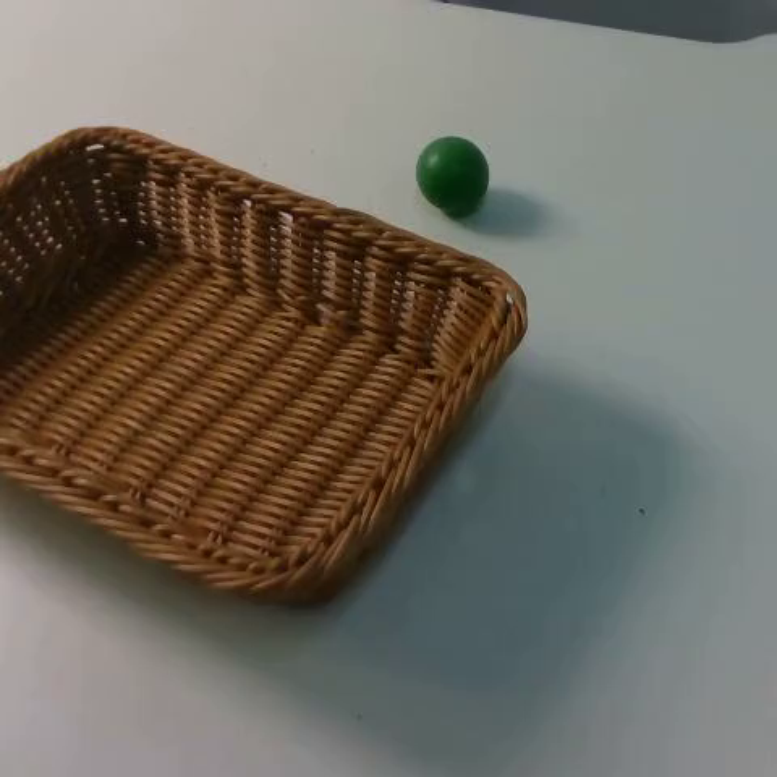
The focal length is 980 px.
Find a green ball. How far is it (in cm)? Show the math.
Location: (450, 162)
Edges: (420, 159), (485, 191)
Apparent size = sqrt((485 - 420)^2 + (191 - 159)^2) = 72 px
Physical size: about 4.2 cm
Depth = focal length * physical size / apparent size = 980 * 4.2 / 72 = 57.2 cm
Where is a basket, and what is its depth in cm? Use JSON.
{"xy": [238, 360], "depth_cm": 50.8}
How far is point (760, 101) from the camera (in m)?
0.677
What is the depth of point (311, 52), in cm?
71.2
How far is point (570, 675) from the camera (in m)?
0.405
